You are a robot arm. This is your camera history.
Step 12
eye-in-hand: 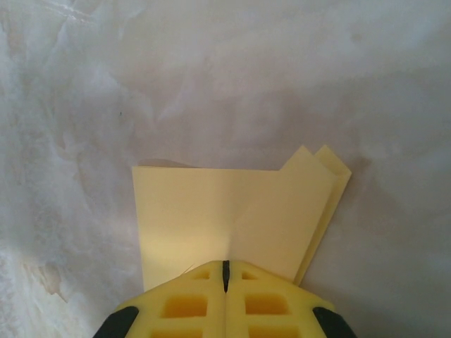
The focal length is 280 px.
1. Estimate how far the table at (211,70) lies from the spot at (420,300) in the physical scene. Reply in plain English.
~82 millimeters
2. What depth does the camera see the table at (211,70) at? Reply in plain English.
Depth: 88 millimeters.
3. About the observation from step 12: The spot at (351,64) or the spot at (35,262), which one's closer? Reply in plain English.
That's the spot at (351,64).
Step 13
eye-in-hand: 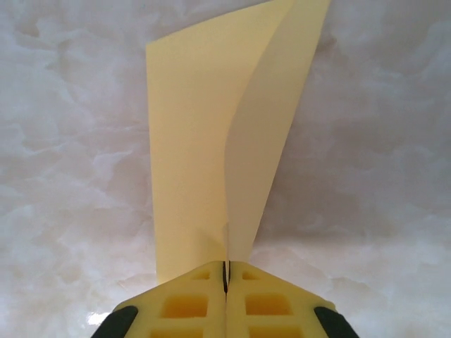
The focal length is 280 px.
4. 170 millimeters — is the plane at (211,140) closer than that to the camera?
Yes.
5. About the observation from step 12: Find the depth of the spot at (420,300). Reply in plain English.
The camera is 63 millimeters from the spot at (420,300).
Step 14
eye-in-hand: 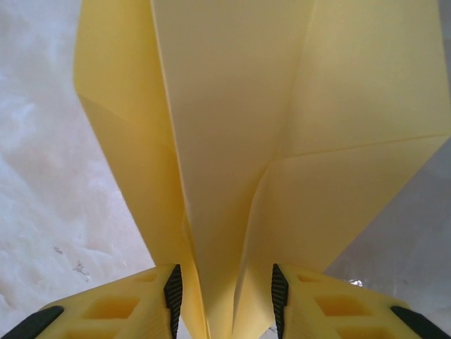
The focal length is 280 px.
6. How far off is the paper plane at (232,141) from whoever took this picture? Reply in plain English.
106 millimeters or so.
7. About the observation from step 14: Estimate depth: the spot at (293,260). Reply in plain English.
It's about 108 millimeters away.
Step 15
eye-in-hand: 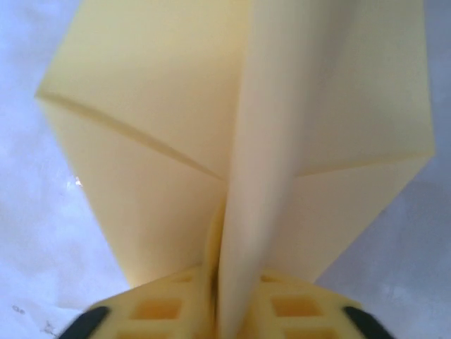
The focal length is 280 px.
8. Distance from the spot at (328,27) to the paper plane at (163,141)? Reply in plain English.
I'd say 55 millimeters.
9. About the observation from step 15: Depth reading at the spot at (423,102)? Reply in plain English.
About 73 millimeters.
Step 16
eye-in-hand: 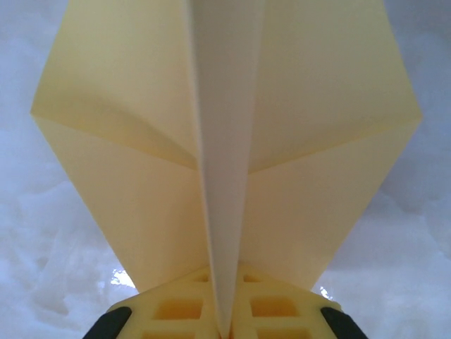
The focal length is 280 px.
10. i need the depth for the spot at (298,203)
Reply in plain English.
76 millimeters.
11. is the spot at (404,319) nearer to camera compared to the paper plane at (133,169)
No.
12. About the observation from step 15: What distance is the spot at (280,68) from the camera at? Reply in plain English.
It's roughly 76 millimeters from the lens.
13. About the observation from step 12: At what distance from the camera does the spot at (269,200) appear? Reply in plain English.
Roughly 83 millimeters from the viewpoint.
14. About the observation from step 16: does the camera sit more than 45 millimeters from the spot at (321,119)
Yes.
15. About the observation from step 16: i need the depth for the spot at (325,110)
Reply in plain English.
Depth: 71 millimeters.
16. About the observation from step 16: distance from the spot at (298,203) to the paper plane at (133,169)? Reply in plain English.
I'd say 45 millimeters.
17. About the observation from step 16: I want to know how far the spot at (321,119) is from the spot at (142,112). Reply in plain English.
I get 46 millimeters.
